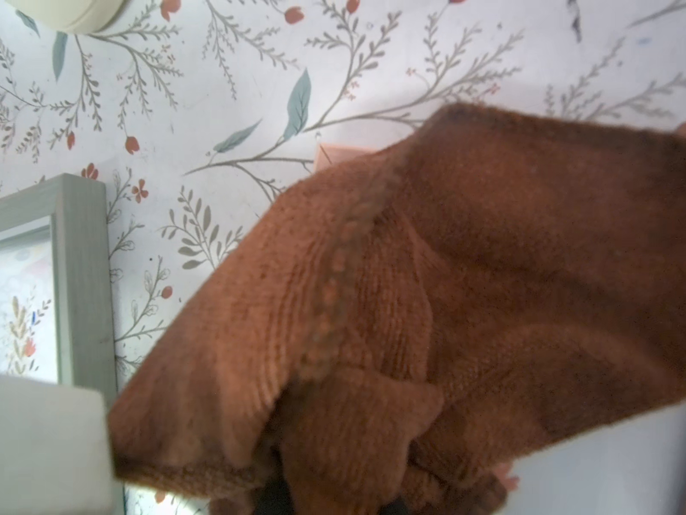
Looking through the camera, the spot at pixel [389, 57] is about 11.5 cm away.
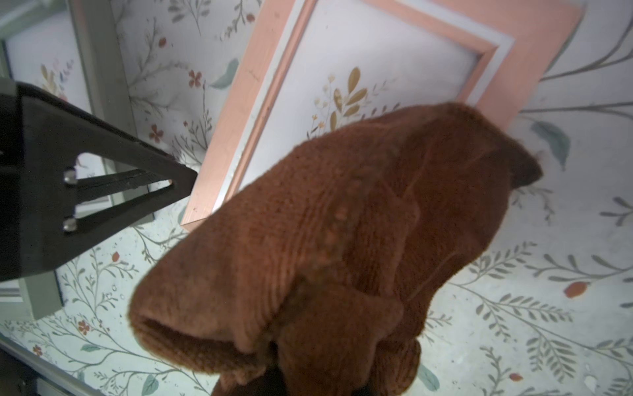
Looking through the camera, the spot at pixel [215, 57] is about 16.0 cm away.
